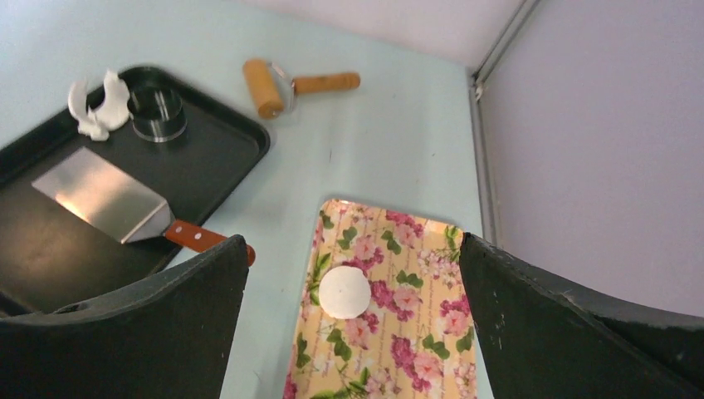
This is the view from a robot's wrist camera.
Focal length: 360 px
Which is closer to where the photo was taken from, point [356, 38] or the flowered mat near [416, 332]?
The flowered mat near [416, 332].
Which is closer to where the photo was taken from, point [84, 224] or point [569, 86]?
Point [84, 224].
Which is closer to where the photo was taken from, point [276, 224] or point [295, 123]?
Point [276, 224].
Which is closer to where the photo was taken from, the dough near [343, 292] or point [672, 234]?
Point [672, 234].
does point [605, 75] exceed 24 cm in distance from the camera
Yes.
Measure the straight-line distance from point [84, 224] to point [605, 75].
64.9 cm.
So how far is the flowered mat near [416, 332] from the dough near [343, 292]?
10.2 cm.
